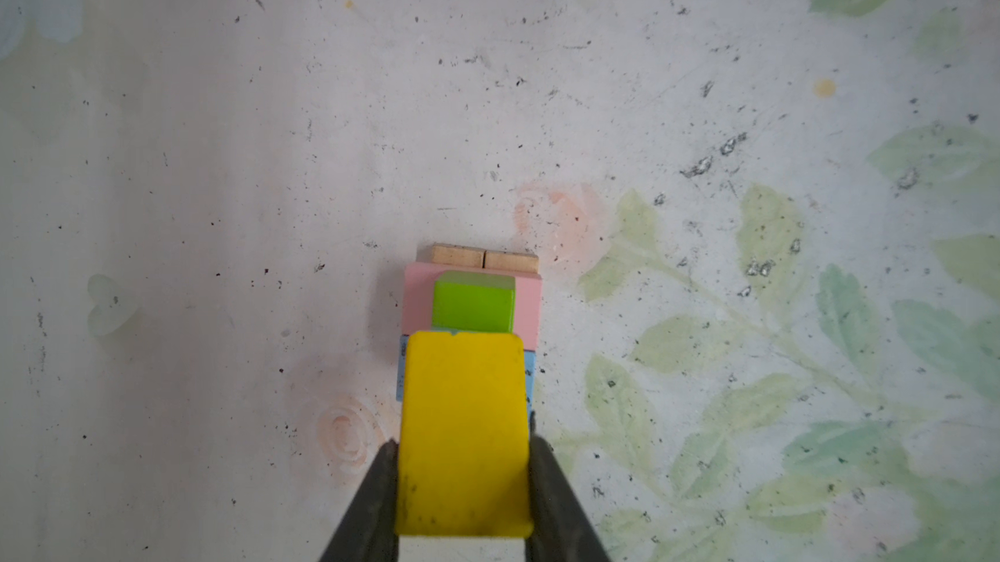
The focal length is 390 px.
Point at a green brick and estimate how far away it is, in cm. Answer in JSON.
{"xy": [475, 297], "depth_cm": 13.8}
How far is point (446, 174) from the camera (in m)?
0.197
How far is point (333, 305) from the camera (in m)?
0.208
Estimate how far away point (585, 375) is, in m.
0.193
